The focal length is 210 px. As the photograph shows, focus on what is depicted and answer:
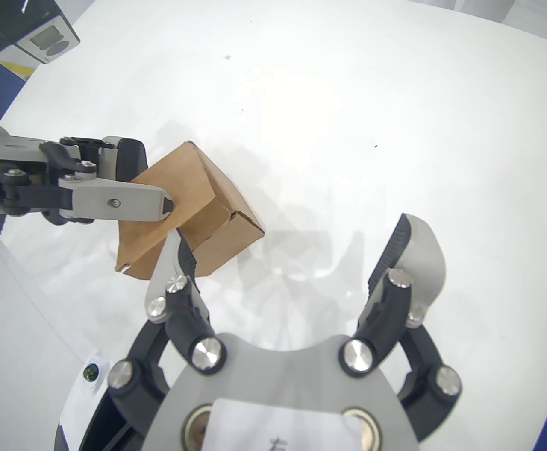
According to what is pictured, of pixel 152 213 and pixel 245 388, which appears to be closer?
pixel 245 388

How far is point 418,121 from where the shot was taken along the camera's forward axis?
0.752 ft

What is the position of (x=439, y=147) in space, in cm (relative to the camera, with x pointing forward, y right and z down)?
(21.8, 17.3, -7.2)

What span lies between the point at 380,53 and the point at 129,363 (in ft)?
1.231

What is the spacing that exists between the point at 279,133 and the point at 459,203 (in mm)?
207

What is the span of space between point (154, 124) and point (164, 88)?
6.8 centimetres

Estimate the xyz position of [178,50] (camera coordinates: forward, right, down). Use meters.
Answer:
(0.329, -0.171, -0.276)

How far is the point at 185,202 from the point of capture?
13.8 centimetres

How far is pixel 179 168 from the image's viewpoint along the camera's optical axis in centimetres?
15.1

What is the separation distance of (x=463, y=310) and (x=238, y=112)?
32.7 cm

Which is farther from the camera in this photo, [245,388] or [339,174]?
[339,174]

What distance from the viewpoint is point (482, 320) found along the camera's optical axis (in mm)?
170

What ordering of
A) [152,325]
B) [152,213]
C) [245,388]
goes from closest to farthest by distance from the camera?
[245,388], [152,325], [152,213]

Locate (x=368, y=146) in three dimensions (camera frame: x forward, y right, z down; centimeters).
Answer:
(23.0, 10.1, -7.5)

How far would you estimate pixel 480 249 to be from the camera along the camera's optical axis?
186 mm

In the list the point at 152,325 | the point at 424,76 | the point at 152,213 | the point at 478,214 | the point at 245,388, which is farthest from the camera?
the point at 424,76

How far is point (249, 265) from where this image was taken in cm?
21.5

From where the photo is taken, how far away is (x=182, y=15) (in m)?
0.356

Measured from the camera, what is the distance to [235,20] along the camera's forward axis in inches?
12.79

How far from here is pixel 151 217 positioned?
128 millimetres

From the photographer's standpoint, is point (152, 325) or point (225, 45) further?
point (225, 45)

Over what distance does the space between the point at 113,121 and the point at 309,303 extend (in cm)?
39.4

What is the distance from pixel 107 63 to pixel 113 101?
120mm
